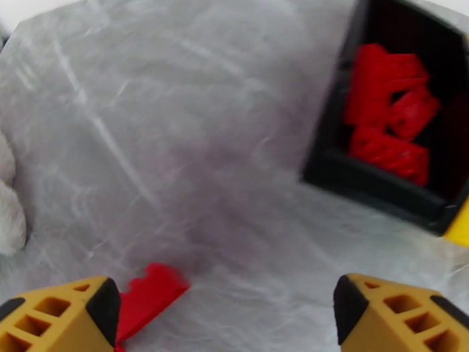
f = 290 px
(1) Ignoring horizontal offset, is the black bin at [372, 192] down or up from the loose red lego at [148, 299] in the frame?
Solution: up
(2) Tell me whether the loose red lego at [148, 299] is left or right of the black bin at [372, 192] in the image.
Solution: left
